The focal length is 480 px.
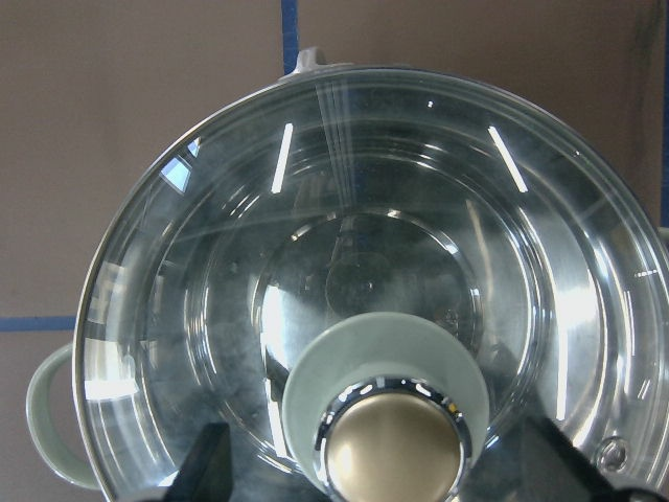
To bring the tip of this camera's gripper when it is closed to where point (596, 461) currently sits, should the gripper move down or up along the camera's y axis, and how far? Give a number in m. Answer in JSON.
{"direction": "down", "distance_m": 0.029}

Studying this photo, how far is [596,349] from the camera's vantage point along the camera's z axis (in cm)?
20.4

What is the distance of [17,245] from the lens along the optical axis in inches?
12.85

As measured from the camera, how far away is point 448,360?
0.152 m

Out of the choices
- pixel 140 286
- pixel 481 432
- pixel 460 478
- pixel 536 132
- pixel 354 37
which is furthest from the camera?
pixel 354 37

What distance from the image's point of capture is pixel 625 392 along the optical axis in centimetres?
19.5

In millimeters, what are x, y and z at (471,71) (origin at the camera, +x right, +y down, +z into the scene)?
(83, -111, 305)

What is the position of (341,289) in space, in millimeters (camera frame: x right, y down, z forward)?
(0, 23, 267)

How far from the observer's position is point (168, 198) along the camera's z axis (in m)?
0.190

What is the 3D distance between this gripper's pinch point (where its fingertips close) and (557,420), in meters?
0.108

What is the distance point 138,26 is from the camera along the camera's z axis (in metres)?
0.308

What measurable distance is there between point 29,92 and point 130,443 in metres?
0.245

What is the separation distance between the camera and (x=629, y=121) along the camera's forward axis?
1.002 ft

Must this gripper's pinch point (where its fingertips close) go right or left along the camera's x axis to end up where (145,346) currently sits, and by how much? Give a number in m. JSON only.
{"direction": "left", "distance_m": 0.095}

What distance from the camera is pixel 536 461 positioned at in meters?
0.135

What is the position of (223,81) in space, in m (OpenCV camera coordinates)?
(-0.076, -0.107, 0.310)

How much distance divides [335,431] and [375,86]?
122mm

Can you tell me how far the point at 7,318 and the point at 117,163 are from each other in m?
0.135

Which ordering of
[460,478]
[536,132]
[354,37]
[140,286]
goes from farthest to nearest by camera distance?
[354,37]
[140,286]
[536,132]
[460,478]

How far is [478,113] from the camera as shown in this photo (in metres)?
0.184

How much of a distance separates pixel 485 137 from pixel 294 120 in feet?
0.249

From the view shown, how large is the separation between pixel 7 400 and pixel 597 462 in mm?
372

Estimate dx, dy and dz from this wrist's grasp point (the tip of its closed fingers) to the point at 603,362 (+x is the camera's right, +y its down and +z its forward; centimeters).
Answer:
(9.9, -1.2, 4.2)

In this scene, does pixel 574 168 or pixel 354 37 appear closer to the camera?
pixel 574 168

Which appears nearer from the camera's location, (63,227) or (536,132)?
(536,132)

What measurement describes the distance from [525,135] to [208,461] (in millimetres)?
154
